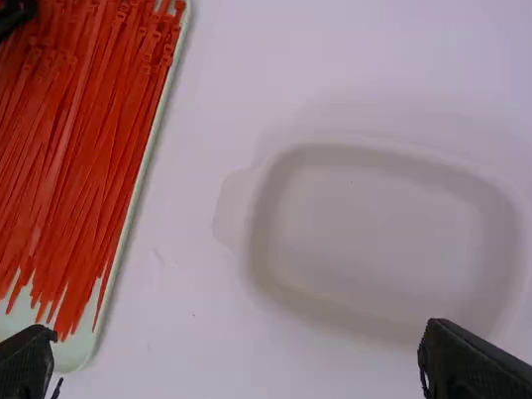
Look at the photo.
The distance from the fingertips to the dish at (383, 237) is 9.6 inches.
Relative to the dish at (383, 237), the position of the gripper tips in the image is lower.
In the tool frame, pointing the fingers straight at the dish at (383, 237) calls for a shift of 4.6 inches to the right and 3.5 inches down.
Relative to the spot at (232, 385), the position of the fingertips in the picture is higher.
